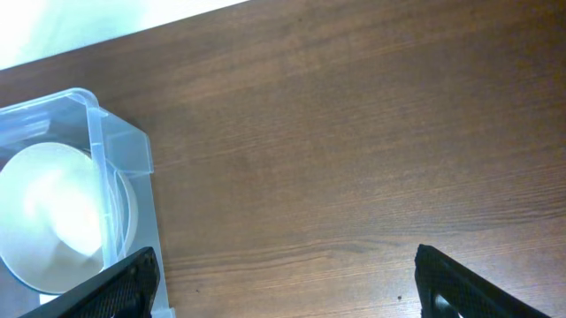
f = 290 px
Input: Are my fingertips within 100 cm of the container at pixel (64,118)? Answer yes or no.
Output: Yes
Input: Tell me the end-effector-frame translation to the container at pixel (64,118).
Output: 29.1 cm left; 3.9 cm down; 29.3 cm forward
